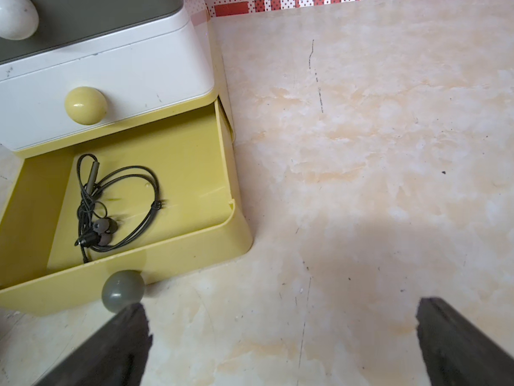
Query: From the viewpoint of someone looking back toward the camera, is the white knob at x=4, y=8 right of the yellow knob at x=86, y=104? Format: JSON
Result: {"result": "yes"}
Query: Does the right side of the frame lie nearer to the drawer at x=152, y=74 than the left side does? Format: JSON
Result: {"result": "no"}
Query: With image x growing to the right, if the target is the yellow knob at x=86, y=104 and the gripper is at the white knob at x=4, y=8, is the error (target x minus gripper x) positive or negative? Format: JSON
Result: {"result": "positive"}
